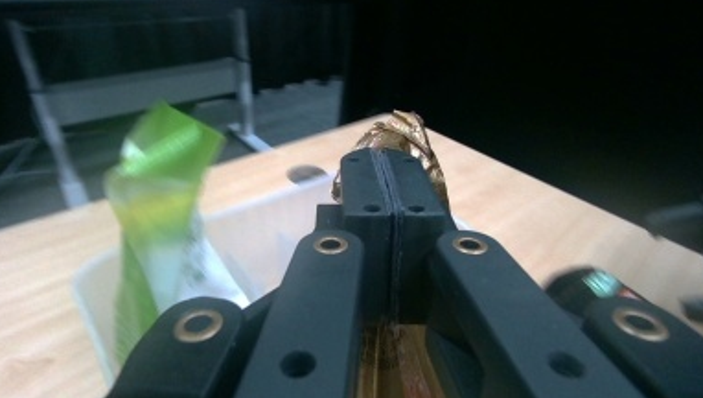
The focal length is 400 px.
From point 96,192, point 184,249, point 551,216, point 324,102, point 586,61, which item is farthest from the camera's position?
point 324,102

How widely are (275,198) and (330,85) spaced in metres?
2.623

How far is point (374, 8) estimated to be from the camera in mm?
1363

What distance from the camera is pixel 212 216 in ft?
0.904

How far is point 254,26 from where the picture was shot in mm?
2220

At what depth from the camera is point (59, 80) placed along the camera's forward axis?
1582 millimetres

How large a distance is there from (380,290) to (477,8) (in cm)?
132.0

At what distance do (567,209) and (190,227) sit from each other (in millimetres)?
468

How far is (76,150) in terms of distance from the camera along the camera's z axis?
1.768 meters

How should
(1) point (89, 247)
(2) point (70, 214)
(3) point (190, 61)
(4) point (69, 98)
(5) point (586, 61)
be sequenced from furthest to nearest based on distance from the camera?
1. (3) point (190, 61)
2. (4) point (69, 98)
3. (5) point (586, 61)
4. (2) point (70, 214)
5. (1) point (89, 247)

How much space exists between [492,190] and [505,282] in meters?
0.474

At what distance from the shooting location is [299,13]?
236.0 cm

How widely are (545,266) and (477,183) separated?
0.155 m

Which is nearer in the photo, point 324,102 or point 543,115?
point 543,115

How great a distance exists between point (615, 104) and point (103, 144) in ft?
6.493

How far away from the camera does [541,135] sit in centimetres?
108.6

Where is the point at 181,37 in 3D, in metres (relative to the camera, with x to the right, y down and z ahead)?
(-0.838, -0.793, 1.950)

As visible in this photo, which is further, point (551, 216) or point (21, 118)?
point (21, 118)

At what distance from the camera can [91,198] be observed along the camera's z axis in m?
1.495

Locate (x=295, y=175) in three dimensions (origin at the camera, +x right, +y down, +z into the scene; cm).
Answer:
(-7.1, -2.9, 50.5)

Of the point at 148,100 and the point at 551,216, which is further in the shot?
the point at 148,100

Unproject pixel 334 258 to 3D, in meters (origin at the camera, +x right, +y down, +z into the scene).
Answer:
(-0.003, 0.011, 0.073)

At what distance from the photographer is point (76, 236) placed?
15.07 inches
